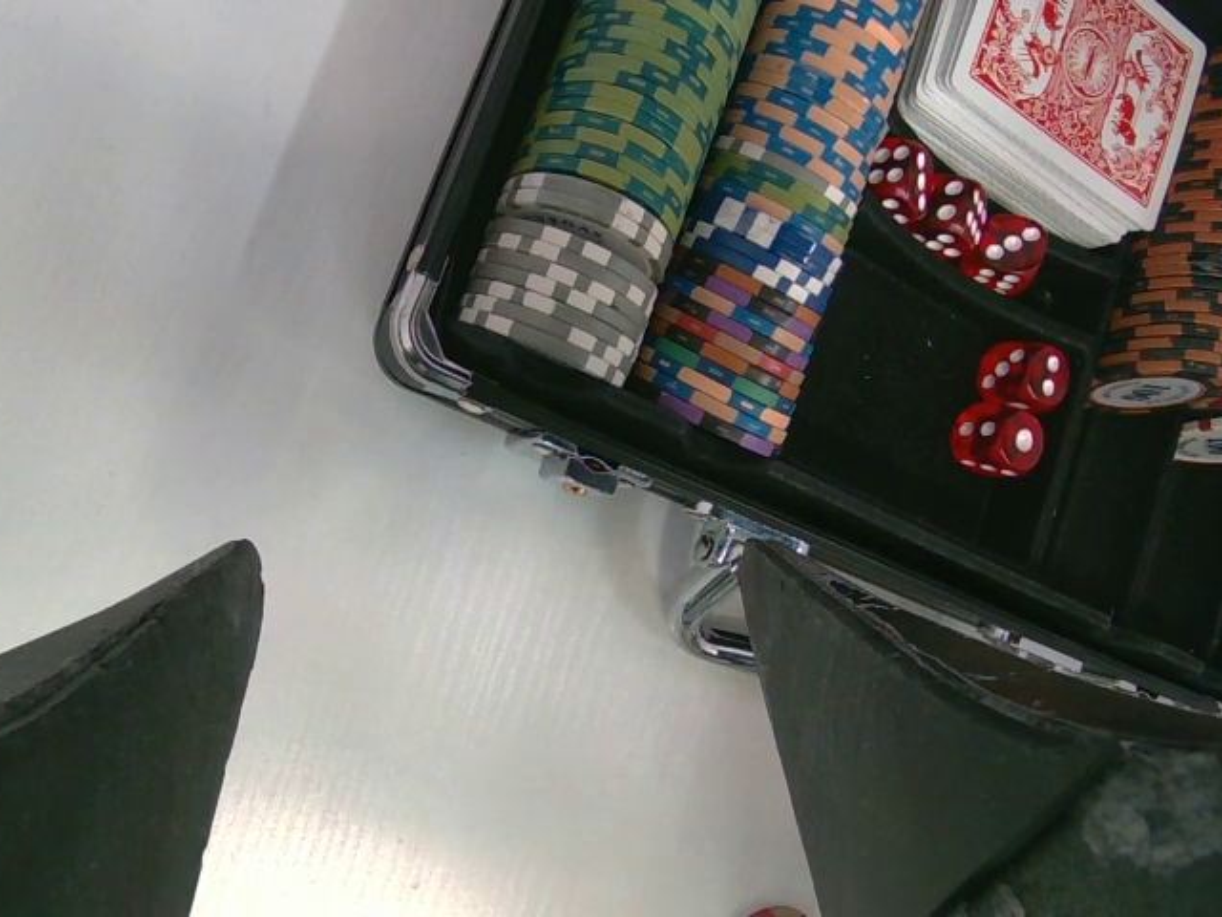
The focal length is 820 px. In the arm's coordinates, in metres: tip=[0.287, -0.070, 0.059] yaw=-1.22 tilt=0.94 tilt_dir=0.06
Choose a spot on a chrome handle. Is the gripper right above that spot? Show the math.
Chrome handle: pixel (711, 583)
Going straight down, the gripper lands at: (424, 534)
Gap right in the image ≈ 0.069 m
Gap up in the image ≈ -0.013 m
Image right, in the arm's axes = (cos(yaw), sin(yaw)) = (cos(-1.22), sin(-1.22)) = (0.344, -0.939)
Image up, in the arm's axes = (-sin(yaw), cos(yaw)) = (0.939, 0.344)
Move = gap right × image right + gap up × image up = 0.069 × (0.344, -0.939) + (-0.013) × (0.939, 0.344) = (0.012, -0.069) m
Target = tip + move = (0.287, -0.070) + (0.012, -0.069) = (0.299, -0.139) m
Distance to move = √(0.012² + (-0.069)²) = 0.070 m
Lined up (within 0.02 m)? 0.070 ≥ 0.02, so no
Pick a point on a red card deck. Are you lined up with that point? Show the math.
Red card deck: pixel (1064, 106)
Going straight down, the gripper lands at: (424, 534)
Gap right in the image ≈ 0.176 m
Gap up in the image ≈ 0.117 m
Image right, in the arm's axes = (cos(yaw), sin(yaw)) = (cos(-1.22), sin(-1.22)) = (0.344, -0.939)
Image up, in the arm's axes = (-sin(yaw), cos(yaw)) = (0.939, 0.344)
Move = gap right × image right + gap up × image up = 0.176 × (0.344, -0.939) + 0.117 × (0.939, 0.344) = (0.170, -0.125) m
Target = tip + move = (0.287, -0.070) + (0.170, -0.125) = (0.457, -0.195) m
Distance to move = √(0.170² + (-0.125)²) = 0.211 m
Lined up (within 0.02 m)? 0.211 ≥ 0.02, so no
